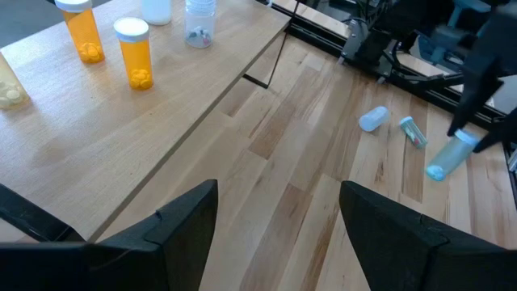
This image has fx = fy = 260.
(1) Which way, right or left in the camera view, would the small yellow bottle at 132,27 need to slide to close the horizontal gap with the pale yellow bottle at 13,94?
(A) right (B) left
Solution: B
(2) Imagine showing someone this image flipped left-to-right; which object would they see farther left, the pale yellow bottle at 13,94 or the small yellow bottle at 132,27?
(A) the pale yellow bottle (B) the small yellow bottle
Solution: B
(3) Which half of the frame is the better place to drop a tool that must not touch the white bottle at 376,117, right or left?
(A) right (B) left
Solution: B
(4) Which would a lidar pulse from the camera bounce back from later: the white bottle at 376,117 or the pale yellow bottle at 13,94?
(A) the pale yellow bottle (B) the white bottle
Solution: B
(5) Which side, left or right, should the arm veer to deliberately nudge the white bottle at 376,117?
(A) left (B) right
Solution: B
